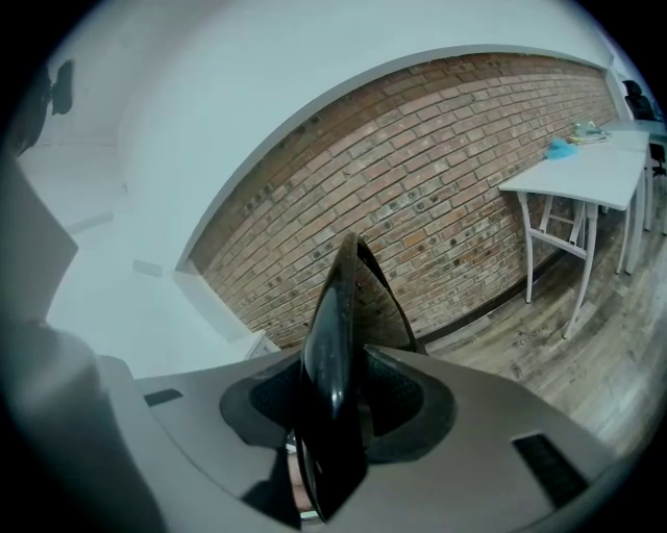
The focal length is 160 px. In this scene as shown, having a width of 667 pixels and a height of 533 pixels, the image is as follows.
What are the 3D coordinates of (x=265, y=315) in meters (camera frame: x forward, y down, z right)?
(1.006, 0.332, -0.498)

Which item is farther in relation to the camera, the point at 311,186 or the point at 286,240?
the point at 286,240

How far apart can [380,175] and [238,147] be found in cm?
59.9

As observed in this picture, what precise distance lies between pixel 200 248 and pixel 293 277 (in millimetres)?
713

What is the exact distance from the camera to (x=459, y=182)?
0.54 m

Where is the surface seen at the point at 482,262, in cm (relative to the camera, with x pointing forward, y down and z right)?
(65.9, -2.9, 77.2)

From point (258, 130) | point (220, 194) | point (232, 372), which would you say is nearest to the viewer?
point (232, 372)

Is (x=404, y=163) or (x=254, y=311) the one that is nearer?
(x=404, y=163)

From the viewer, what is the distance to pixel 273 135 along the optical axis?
47.1 cm

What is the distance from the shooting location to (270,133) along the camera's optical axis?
0.45m

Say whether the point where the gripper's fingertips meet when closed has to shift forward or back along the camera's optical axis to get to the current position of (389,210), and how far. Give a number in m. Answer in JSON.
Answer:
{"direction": "forward", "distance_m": 0.537}

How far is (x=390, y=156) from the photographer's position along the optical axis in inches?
21.73

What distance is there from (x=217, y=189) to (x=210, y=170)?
104mm

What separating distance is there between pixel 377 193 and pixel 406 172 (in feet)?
0.51

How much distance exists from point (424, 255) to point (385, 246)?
8.00 inches

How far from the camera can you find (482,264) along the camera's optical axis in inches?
26.10

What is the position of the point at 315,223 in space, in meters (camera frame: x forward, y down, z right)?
(0.710, -0.210, -0.102)

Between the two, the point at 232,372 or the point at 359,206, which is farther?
the point at 359,206

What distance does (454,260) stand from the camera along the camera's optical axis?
68.2 cm

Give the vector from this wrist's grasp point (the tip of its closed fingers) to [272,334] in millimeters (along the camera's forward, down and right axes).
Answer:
(973, 449, -479)

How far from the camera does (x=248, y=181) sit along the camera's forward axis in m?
0.66

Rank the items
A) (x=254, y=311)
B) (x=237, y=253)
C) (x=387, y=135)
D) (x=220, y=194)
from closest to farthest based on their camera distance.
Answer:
(x=387, y=135)
(x=220, y=194)
(x=237, y=253)
(x=254, y=311)

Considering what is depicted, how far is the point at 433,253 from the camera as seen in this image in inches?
27.02

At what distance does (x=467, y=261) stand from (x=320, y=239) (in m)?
0.76

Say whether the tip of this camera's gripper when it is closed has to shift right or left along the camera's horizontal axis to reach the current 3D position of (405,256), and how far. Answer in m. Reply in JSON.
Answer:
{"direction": "right", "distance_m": 0.337}

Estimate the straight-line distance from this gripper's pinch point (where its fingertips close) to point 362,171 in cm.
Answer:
68.1

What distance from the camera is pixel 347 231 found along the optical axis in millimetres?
707
